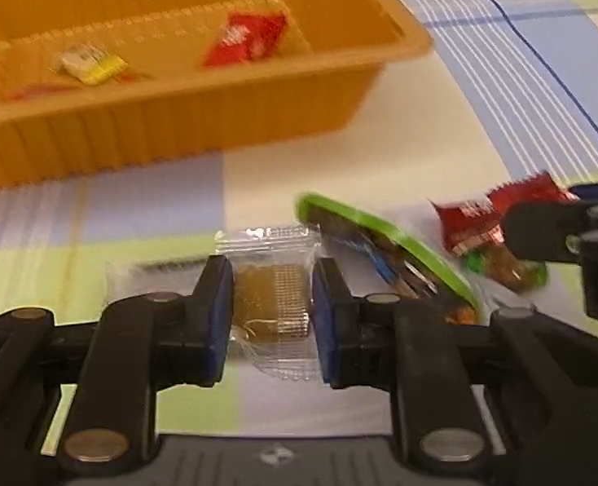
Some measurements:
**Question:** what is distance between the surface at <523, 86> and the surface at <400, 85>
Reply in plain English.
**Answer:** The distance of the surface at <523, 86> from the surface at <400, 85> is about 8.0 cm.

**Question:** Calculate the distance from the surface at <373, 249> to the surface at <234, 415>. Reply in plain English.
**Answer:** As the crow flies, the surface at <373, 249> to the surface at <234, 415> is 8.3 cm.

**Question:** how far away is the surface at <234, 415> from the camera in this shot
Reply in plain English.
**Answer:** The distance between the lens and the surface at <234, 415> is 21.5 cm.

